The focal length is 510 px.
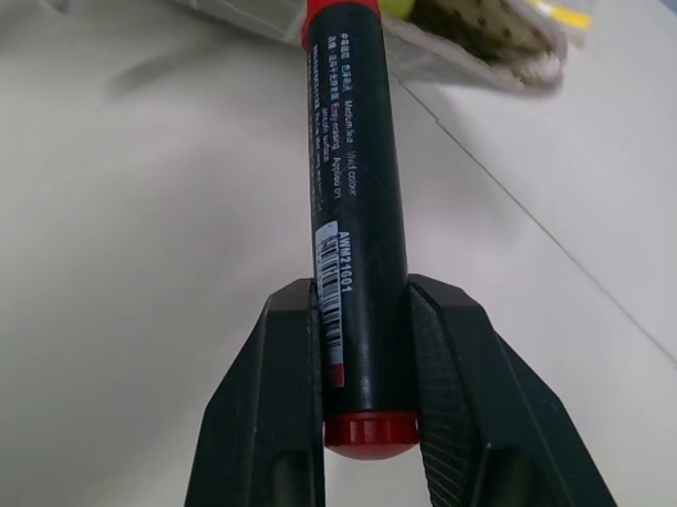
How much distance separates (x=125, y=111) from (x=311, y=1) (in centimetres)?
10.9

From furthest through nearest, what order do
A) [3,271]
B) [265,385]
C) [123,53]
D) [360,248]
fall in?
[123,53] > [3,271] > [360,248] > [265,385]

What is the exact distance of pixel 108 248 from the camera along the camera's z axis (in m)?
0.166

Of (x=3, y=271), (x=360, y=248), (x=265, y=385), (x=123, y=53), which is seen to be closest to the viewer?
(x=265, y=385)

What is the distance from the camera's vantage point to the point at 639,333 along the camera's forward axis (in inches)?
10.48

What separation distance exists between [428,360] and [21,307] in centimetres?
13.0

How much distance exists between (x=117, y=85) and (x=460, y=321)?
0.181m

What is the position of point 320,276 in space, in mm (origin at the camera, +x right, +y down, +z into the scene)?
(-3, 4, 91)

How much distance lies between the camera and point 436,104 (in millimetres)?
297

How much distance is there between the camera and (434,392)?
0.073 metres

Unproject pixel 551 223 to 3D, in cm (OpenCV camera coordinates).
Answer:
(11.6, -1.6, 28.4)

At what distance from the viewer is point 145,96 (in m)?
0.202

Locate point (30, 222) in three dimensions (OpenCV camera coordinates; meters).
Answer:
(-0.101, -0.010, 0.160)

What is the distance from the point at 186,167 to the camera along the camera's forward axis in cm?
19.4

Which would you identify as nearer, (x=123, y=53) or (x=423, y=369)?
(x=423, y=369)

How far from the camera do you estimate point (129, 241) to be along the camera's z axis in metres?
0.170

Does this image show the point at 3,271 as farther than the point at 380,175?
Yes

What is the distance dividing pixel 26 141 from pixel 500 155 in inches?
9.43

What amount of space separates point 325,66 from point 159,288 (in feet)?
0.317

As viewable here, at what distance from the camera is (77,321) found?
0.496 feet

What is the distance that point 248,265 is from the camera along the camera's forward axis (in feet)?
0.601

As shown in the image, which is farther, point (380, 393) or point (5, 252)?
point (5, 252)

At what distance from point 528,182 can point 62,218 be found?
0.241m
